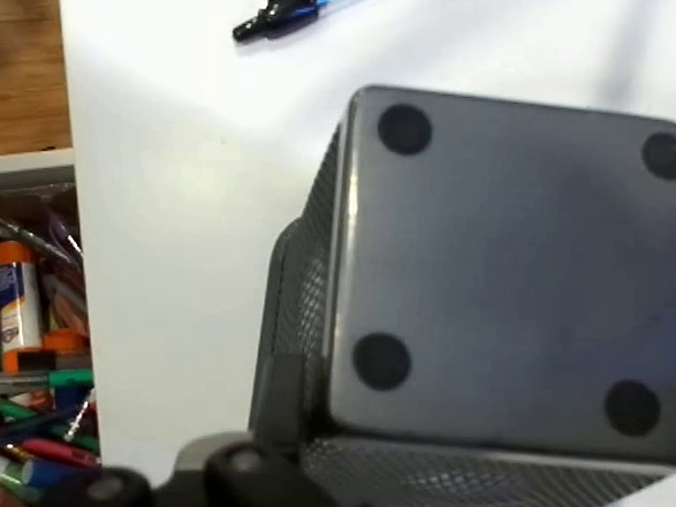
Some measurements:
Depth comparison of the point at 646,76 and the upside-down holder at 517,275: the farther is the point at 646,76.
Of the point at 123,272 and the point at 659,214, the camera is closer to the point at 659,214.
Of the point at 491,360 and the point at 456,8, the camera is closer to the point at 491,360.
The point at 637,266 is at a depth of 15.3 centimetres.
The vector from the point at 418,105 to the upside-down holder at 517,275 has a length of 3.7 centimetres.
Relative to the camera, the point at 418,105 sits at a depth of 16.0 centimetres.
